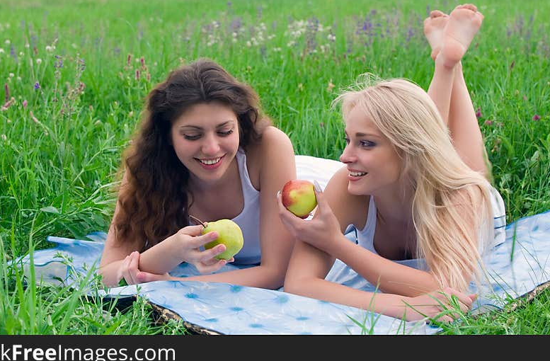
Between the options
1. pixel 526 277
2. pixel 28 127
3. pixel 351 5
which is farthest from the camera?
pixel 351 5

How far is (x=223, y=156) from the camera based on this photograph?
3098mm

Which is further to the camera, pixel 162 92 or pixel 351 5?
pixel 351 5

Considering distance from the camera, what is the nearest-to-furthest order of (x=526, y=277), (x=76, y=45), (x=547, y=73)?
(x=526, y=277) < (x=547, y=73) < (x=76, y=45)

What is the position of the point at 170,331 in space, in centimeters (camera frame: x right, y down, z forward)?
(-38, 55, 265)

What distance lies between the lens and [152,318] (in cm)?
277

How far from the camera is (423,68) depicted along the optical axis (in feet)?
18.3

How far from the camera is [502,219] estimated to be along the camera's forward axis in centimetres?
367

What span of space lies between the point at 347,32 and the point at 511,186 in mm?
2547

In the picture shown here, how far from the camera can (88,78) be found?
5.41m

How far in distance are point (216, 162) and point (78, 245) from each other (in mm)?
1037

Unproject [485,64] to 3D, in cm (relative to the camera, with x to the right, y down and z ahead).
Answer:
(158, -87, 552)

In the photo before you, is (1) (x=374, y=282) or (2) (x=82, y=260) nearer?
(1) (x=374, y=282)

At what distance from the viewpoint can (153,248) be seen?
9.79ft

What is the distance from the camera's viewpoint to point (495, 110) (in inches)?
177

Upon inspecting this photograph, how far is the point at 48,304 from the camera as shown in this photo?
256 cm

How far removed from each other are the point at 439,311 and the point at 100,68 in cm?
384

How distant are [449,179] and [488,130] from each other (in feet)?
4.88

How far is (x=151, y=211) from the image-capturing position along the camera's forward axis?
334cm

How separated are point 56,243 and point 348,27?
3.84m

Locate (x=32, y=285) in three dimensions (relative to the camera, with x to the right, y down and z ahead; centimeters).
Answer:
(-73, 31, 219)

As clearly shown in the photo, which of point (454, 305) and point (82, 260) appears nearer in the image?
point (454, 305)

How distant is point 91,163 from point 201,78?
144cm
